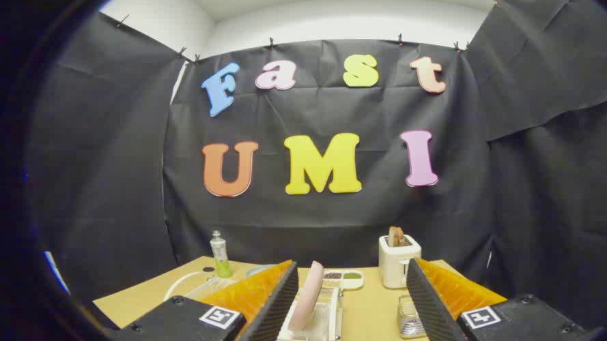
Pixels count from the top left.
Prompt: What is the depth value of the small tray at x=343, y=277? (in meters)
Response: About 0.706m from the camera.

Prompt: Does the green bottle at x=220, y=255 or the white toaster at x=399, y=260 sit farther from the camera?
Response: The farther one is the green bottle.

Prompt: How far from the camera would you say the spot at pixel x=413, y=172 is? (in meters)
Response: Its depth is about 0.934m.

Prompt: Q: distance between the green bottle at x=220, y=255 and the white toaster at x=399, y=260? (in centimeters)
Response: approx 63.5cm

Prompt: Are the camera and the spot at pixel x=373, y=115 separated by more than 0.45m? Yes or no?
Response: yes

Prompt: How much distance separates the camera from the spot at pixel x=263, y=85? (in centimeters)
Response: Around 112.8cm.

